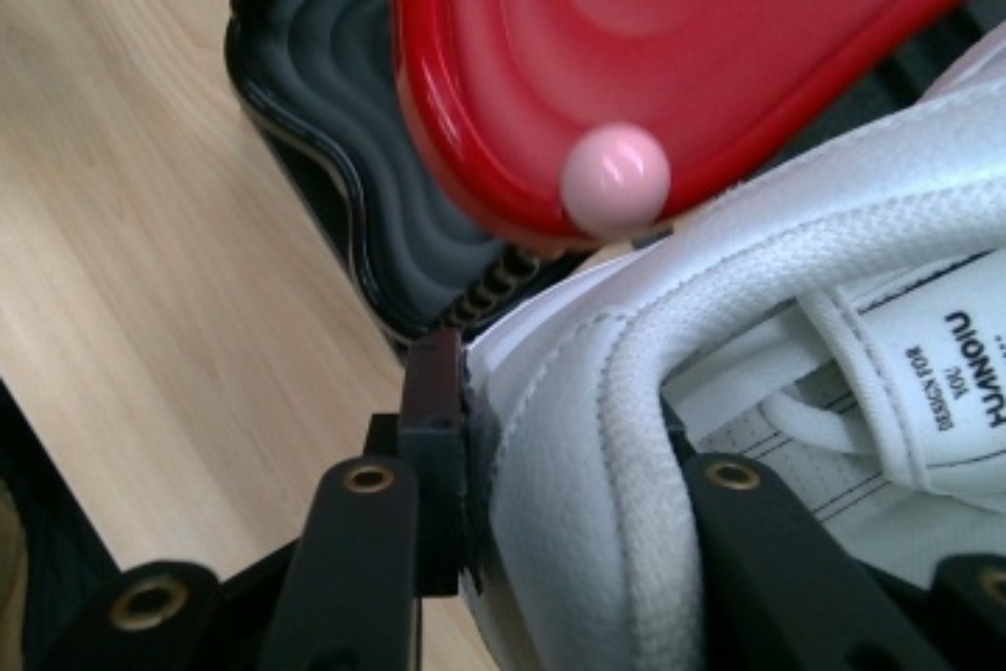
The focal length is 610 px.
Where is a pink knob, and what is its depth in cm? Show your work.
Location: (616, 174)
Edge pixels: (597, 237), (634, 125)
Apparent span = sqrt((634 - 597)**2 + (237 - 125)**2) = 118 px
Physical span ~ 3.2 cm
Distance from the camera = focal length * physical span / apparent span = 610 * 3.2 / 118 = 16.5 cm
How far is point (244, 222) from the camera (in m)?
0.49
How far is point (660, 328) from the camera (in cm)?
8.1
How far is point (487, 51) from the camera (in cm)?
20.1
